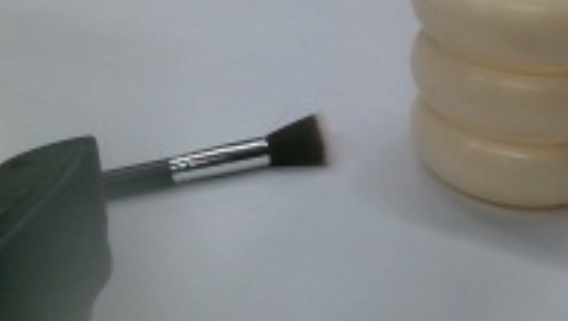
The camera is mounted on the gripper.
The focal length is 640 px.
point (284, 68) camera depth:
39.6 cm.
depth margin point (249, 185) over point (412, 304):
7.0 cm.
point (452, 240) ↔ point (284, 68) distance:
18.1 cm.
line length point (301, 255) to point (249, 185):
5.5 cm.
